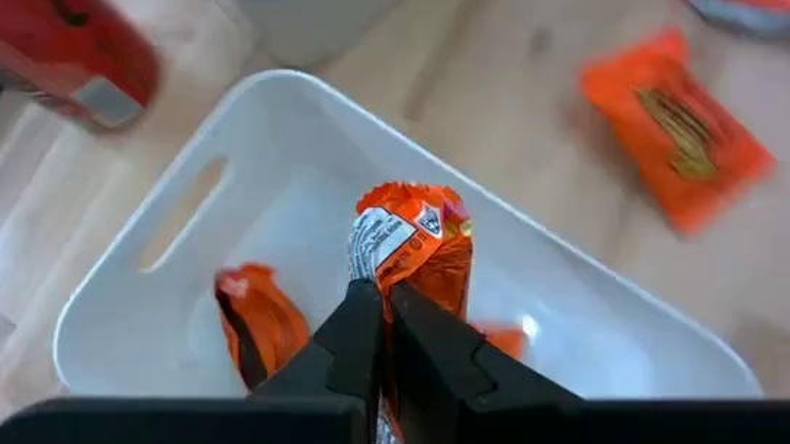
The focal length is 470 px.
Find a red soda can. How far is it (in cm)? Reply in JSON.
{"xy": [6, 7], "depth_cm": 17.4}
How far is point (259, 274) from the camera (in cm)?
21.0
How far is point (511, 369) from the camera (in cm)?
6.5
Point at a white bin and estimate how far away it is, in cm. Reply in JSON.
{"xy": [310, 150], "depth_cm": 23.4}
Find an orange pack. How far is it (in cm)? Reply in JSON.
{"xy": [696, 153], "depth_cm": 20.5}
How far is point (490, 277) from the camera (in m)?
0.221
